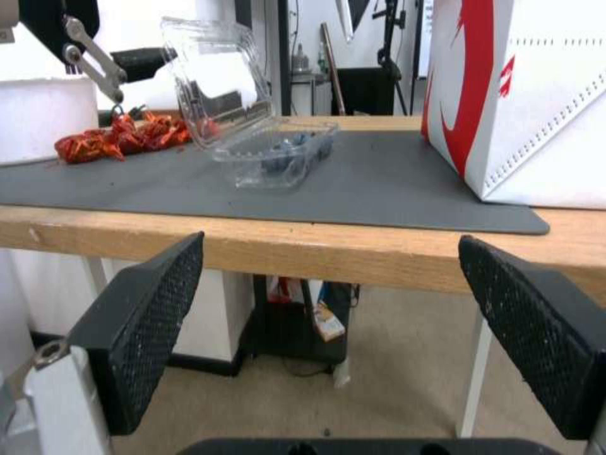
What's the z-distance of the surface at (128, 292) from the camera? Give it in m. Looks like 0.083 m.
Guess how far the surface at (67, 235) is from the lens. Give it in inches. Roughly 10.6 in from the viewpoint.
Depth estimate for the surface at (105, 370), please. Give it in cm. I'd estimate 6.8 cm.
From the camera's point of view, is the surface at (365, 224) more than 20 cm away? yes
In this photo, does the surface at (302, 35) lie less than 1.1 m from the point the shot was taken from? no
